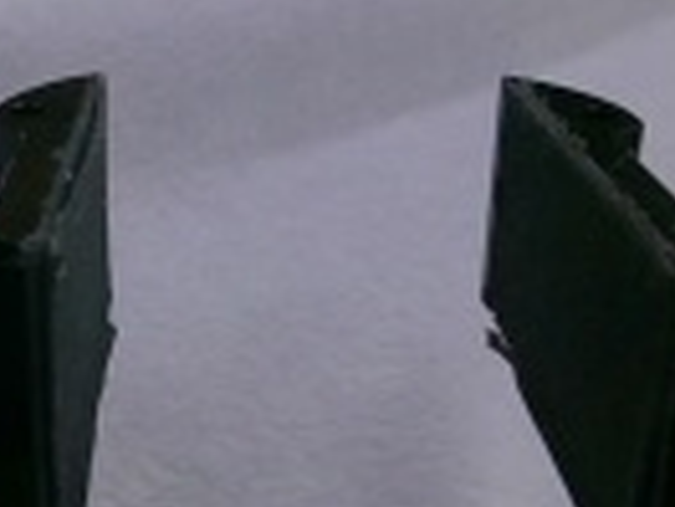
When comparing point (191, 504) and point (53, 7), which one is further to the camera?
point (53, 7)

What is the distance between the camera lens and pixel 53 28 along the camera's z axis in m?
0.180

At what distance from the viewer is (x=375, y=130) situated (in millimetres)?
215

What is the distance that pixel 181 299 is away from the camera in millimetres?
175

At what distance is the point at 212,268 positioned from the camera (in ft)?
0.594

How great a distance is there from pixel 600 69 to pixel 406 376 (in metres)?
0.103

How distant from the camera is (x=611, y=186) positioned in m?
0.085

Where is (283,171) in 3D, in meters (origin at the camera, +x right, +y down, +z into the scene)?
(-0.010, -0.015, 0.200)

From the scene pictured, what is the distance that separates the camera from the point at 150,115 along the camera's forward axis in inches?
7.41

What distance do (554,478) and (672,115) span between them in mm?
102

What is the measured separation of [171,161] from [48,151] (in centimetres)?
10.8

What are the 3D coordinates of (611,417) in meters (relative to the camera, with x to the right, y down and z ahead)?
(0.019, 0.011, 0.084)

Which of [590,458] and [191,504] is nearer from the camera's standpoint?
[590,458]

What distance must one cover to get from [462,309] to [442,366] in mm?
13

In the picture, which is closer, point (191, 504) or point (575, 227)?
point (575, 227)

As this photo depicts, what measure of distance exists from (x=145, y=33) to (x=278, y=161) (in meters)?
0.033

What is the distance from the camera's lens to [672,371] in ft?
0.250

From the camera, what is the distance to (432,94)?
0.225 metres

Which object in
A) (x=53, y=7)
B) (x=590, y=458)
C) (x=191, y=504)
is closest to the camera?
(x=590, y=458)

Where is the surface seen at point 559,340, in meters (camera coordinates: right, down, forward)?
(0.017, 0.007, 0.093)

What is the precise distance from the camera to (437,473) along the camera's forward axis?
17.2cm

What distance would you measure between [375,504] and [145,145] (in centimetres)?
6.9

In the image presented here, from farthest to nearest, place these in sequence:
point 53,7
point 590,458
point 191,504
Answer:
point 53,7 → point 191,504 → point 590,458
